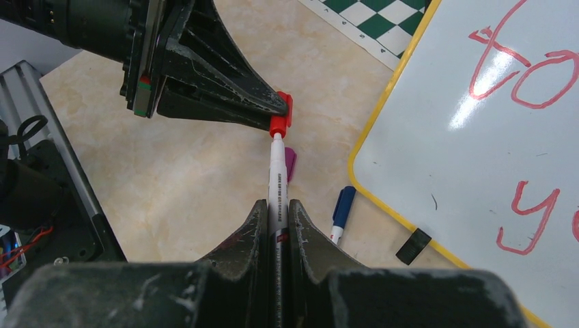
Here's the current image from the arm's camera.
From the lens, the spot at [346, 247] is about 27.0 cm away.
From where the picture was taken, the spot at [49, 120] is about 41.7 cm away.
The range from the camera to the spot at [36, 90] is 45.3 cm.
